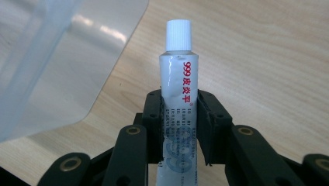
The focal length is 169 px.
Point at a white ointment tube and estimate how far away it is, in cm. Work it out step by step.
Pixel: (178, 101)
Opposite edges: (162, 102), (196, 102)
Apparent size = 196 - 162 = 34 px
True size ≈ 1.9 cm
Depth = focal length · true size / apparent size = 169 · 1.9 / 34 = 9.4 cm
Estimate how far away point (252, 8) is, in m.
0.169
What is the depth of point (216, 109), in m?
0.081
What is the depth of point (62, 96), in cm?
18.0
